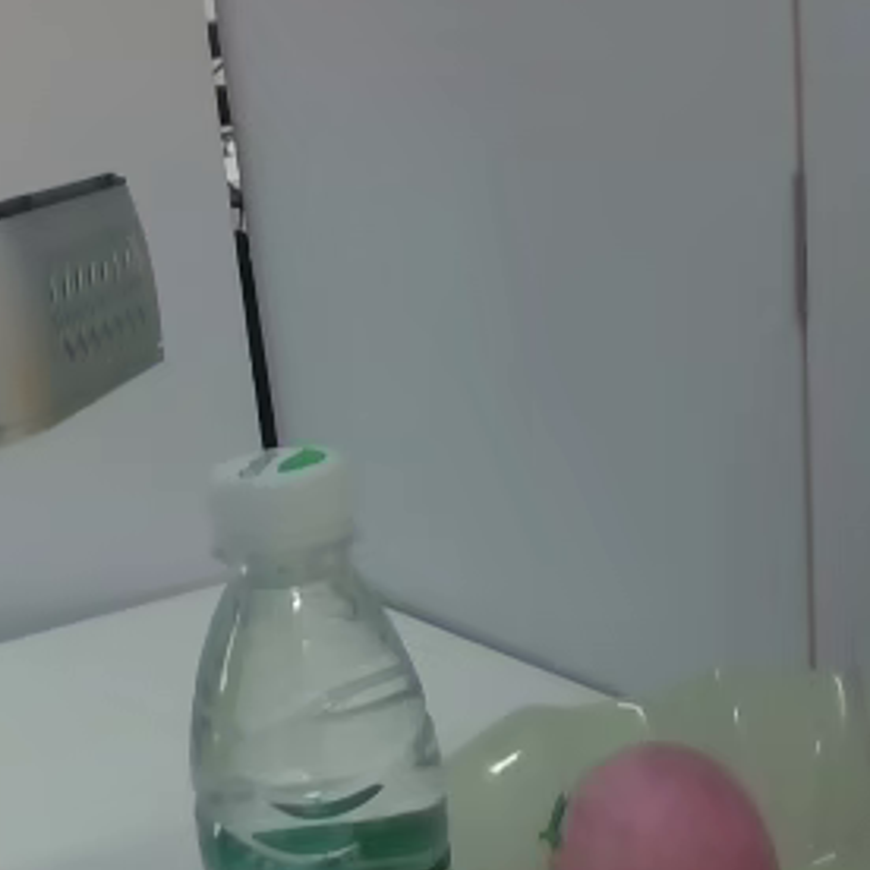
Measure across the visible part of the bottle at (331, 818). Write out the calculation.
Real size ≈ 5.8 cm
Endpoints: (200, 832), (442, 807)
Size in the image = √((442 - 200)² + (832 - 807)²) = 243 px
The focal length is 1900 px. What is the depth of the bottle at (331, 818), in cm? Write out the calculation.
Depth = focal length · real size / size in the image = 1900 · 5.8 / 243 = 45.3 cm
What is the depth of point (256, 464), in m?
0.428
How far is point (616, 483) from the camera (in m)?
0.728
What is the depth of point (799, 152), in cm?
59.0
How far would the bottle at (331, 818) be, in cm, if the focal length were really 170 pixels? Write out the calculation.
Depth = focal length · real size / size in the image = 170 · 5.8 / 243 = 4.1 cm
